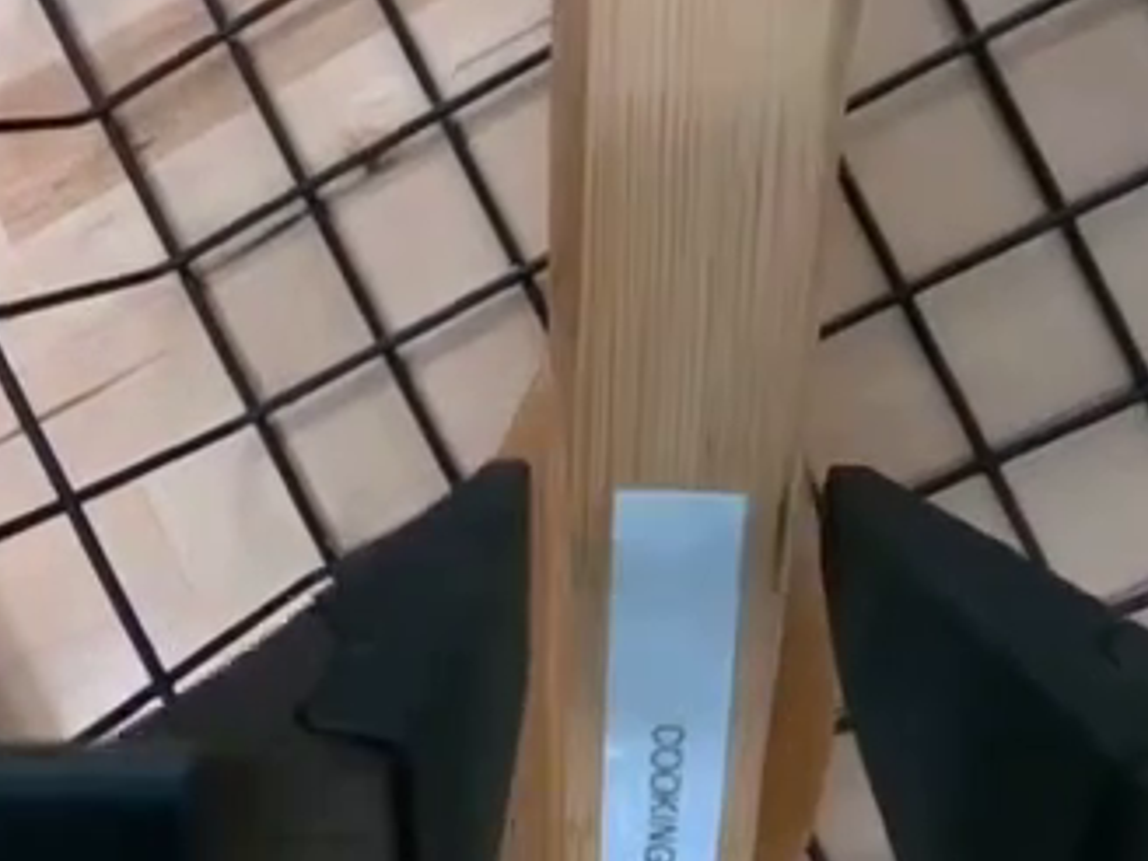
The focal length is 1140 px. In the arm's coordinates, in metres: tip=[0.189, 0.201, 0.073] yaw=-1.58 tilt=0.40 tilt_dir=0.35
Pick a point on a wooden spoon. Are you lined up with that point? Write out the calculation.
Wooden spoon: pixel (673, 225)
Where the gripper would land: (678, 534)
Gap right in the image ~ 0.001 m
Gap up in the image ~ 0.027 m
Image right, in the arm's axes = (cos(yaw), sin(yaw)) = (cos(-1.58), sin(-1.58)) = (-0.009, -1.000)
Image up, in the arm's axes = (-sin(yaw), cos(yaw)) = (1.000, -0.009)
Move = gap right * image right + gap up * image up = 0.001 * (-0.009, -1.000) + 0.027 * (1.000, -0.009) = (0.027, -0.001) m
New position = tip + move = (0.189, 0.201) + (0.027, -0.001) = (0.216, 0.200) m
Distance to move = sqrt(0.027**2 + (-0.001)**2) = 0.027 m
Lined up (within 0.02 m)? 0.027 >= 0.02, so no
